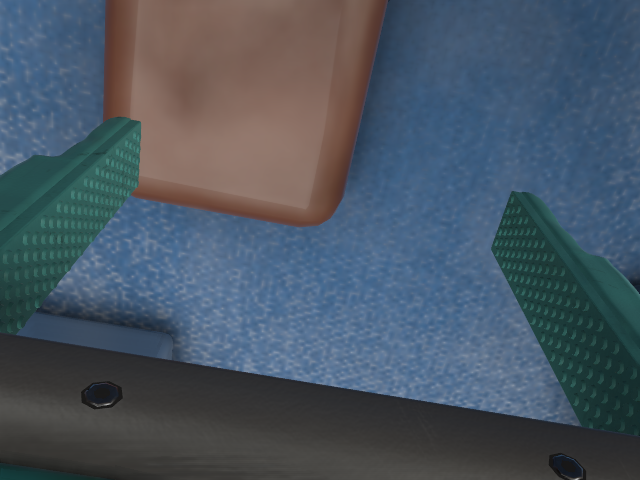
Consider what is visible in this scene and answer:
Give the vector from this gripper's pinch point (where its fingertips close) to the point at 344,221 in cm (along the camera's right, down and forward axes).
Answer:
(1.1, 0.9, 9.9)

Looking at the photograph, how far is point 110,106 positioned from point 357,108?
0.101 metres

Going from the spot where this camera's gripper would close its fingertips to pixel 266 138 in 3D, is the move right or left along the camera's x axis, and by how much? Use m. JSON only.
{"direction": "left", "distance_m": 0.023}

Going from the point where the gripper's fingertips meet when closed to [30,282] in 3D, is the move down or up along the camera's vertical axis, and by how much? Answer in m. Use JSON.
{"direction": "down", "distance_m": 0.028}

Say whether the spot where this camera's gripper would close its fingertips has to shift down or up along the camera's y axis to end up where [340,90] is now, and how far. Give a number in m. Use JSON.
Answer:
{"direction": "up", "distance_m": 0.041}

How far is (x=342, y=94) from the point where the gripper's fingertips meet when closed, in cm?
4.8

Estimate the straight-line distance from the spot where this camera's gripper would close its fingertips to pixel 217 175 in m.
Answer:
0.061

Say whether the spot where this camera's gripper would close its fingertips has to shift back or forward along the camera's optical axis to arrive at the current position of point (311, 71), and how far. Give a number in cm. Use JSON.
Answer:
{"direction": "forward", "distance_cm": 2.1}

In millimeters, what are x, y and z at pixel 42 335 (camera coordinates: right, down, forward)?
(-149, 51, 315)

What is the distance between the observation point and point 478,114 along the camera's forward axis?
0.915 feet

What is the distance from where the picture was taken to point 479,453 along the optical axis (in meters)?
0.074

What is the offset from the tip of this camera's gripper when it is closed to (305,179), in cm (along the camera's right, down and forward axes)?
(-0.8, -0.7, 4.1)

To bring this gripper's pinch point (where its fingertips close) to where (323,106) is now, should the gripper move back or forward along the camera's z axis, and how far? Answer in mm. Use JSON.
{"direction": "forward", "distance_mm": 27}

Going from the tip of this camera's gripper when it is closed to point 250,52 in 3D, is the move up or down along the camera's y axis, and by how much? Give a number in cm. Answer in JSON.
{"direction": "up", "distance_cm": 5.3}

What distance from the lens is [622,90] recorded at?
272 mm

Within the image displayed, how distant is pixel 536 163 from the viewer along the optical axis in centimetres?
28.9

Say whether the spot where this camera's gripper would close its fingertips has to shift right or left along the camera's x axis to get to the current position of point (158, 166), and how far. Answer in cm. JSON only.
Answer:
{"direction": "left", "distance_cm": 6.9}

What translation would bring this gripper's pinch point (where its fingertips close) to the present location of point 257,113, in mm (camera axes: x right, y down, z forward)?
(-26, -32, 29)

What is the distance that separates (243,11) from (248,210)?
82 mm
